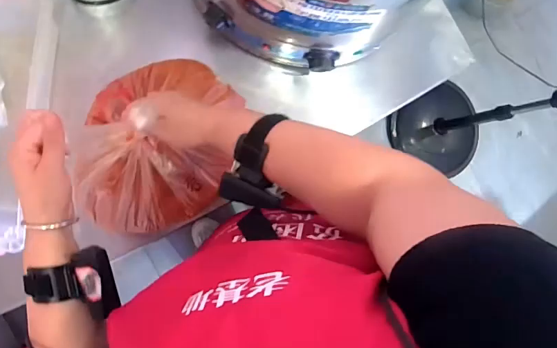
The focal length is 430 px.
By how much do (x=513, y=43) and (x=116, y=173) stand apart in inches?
70.89

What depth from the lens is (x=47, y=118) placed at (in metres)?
0.364

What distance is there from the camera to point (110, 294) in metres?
0.377

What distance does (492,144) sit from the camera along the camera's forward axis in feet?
5.313

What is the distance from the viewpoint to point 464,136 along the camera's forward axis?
1560 millimetres

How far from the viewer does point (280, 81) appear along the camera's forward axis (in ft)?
3.534

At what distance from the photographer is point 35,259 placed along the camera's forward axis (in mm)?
365

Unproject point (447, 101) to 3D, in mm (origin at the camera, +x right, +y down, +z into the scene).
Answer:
(633, -254, 1488)

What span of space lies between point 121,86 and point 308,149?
33.4 centimetres

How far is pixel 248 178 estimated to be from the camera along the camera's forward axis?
461 millimetres

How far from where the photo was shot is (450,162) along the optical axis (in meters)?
1.616

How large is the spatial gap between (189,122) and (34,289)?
244mm

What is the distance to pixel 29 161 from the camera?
0.353 metres

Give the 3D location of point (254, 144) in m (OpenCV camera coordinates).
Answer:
(-0.024, -0.030, 0.432)

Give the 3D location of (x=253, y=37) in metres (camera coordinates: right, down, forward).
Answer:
(-0.038, -0.207, 0.625)
